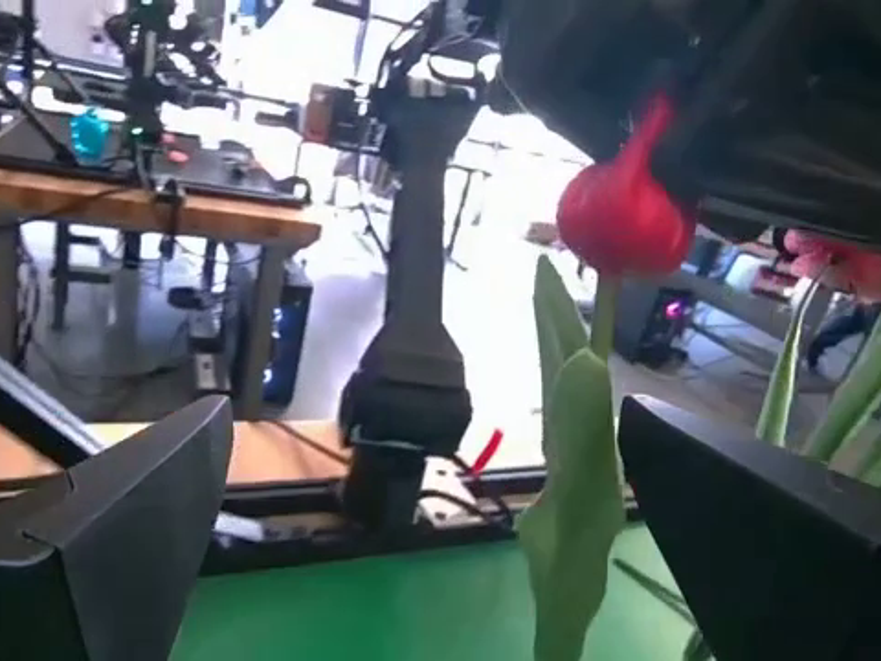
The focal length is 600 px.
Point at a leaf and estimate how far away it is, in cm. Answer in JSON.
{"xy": [573, 522], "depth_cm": 12.4}
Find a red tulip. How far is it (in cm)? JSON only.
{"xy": [626, 228], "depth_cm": 12.1}
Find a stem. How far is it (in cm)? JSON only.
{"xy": [610, 281], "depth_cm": 12.9}
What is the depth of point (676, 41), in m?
0.117
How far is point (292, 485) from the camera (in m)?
0.485
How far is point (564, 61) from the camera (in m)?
0.115
